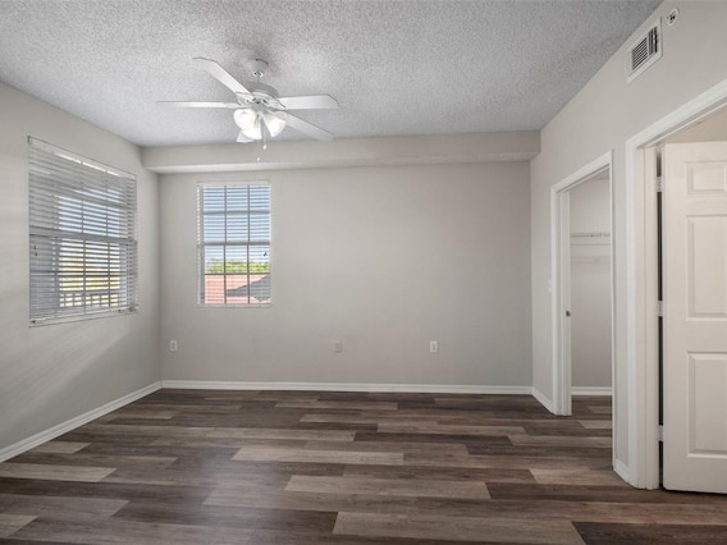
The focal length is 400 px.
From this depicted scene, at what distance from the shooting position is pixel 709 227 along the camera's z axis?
2232 mm

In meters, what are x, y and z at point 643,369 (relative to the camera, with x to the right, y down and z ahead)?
(1.68, 0.58, 2.33)

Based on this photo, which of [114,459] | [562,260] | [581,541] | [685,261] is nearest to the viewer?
[581,541]

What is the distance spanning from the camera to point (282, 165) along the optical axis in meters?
4.53

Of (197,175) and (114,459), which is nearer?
(114,459)

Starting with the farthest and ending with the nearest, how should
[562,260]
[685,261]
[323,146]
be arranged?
[323,146] → [562,260] → [685,261]

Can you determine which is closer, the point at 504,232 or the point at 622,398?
the point at 622,398

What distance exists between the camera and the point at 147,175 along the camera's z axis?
4.69 m

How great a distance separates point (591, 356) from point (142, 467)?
14.2 ft

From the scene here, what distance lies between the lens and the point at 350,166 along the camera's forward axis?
15.0 feet

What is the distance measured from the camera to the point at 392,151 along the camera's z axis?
4.26 metres

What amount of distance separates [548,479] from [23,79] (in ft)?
15.0

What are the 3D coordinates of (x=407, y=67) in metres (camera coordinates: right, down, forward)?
(0.31, -1.43, 2.78)

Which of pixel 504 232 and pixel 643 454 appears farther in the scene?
pixel 504 232

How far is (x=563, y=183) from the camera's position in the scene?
11.2ft

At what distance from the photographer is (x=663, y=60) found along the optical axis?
82.2 inches

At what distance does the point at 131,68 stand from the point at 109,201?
1732mm

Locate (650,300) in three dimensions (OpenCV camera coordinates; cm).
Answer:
(172, 16, 232)

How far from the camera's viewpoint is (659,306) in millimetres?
2325

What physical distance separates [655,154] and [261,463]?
326cm

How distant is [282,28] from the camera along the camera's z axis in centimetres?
234

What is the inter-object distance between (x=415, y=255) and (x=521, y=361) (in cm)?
168

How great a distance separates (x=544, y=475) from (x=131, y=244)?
4438mm
